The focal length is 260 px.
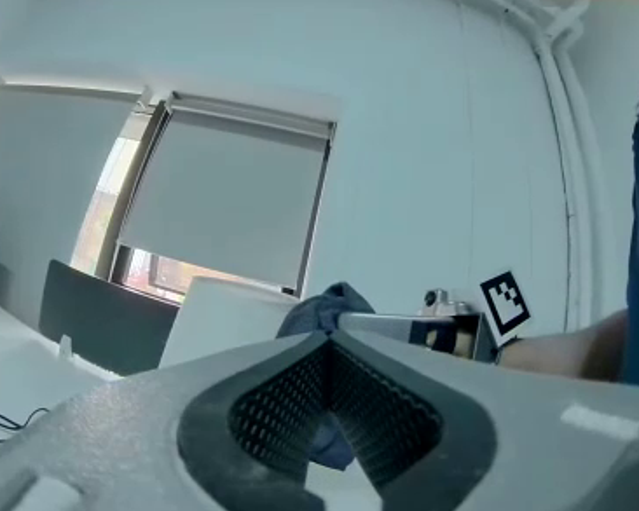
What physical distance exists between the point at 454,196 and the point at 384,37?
77.1 cm

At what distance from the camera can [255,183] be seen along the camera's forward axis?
960 millimetres

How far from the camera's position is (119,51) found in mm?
783

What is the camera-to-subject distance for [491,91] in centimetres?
89.7

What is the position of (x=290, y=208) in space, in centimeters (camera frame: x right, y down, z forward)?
(-10.8, -17.2, 95.9)

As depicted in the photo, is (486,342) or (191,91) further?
(191,91)

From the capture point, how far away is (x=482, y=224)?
2.733ft

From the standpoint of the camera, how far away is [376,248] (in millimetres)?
801

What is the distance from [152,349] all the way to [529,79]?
1.94 m

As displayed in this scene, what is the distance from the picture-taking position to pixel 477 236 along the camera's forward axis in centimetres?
82.8

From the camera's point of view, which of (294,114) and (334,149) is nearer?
(334,149)

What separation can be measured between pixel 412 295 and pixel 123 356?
85.3 centimetres

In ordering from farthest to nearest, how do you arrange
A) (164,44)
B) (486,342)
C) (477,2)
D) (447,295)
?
1. (477,2)
2. (164,44)
3. (447,295)
4. (486,342)

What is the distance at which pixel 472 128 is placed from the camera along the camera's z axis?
0.87 m

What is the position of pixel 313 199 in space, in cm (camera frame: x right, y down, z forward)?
(-2.4, -20.7, 96.5)

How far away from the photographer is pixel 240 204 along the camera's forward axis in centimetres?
95.0

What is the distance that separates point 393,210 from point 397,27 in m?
0.90

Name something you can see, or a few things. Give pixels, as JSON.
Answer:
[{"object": "cloth", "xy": [322, 304]}]
